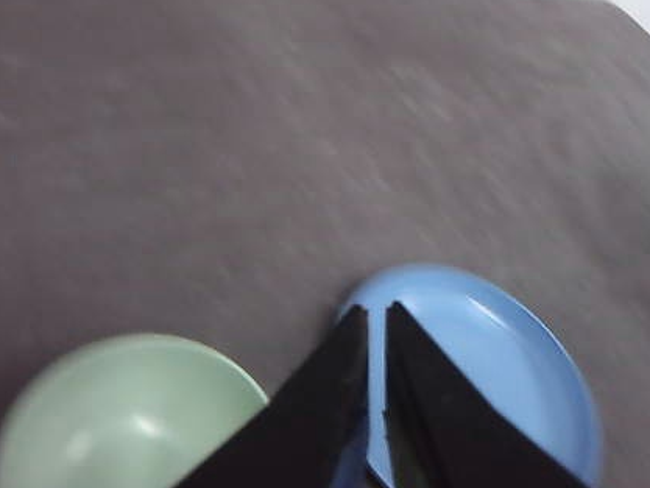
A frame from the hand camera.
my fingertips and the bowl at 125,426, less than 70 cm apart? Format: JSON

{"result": true}

